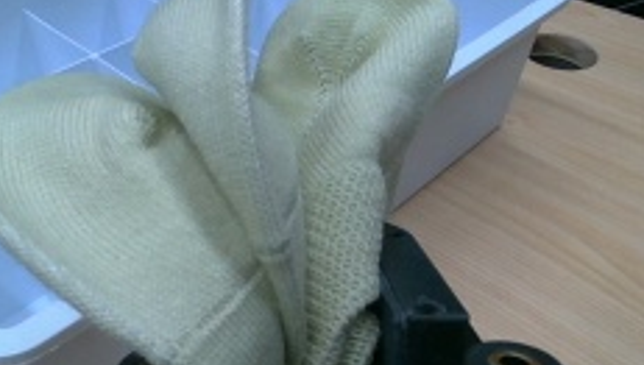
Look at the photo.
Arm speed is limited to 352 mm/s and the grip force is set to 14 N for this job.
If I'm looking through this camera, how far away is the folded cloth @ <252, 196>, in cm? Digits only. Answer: 7.4
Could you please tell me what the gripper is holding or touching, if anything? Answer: The gripper appears to be holding a bunched-up piece of pale green knitted fabric.
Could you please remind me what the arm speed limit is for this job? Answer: The arm speed limit for this job is 352 mm/s.
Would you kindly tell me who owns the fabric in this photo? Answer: I can't tell from the photo.
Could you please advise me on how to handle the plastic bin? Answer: Lift it by its rim, keeping it level.
